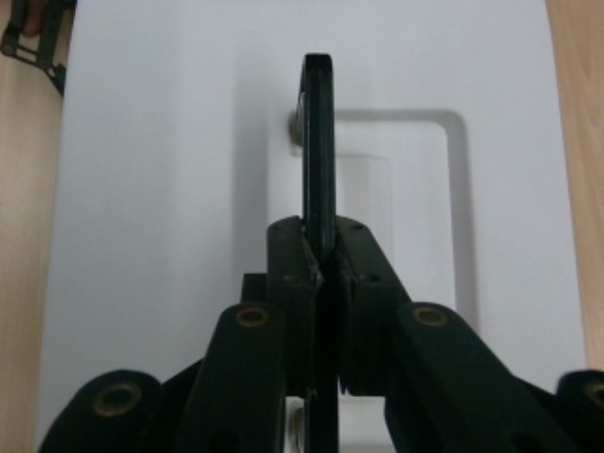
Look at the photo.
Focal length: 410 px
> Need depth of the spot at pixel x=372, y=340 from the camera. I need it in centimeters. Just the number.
7.7
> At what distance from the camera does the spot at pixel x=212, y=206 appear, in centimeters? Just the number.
14.6
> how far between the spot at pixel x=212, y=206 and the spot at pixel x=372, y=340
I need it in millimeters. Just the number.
88
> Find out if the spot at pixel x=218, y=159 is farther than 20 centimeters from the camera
Nope.
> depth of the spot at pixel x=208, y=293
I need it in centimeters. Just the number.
13.9
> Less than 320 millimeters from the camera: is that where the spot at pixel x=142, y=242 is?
Yep.
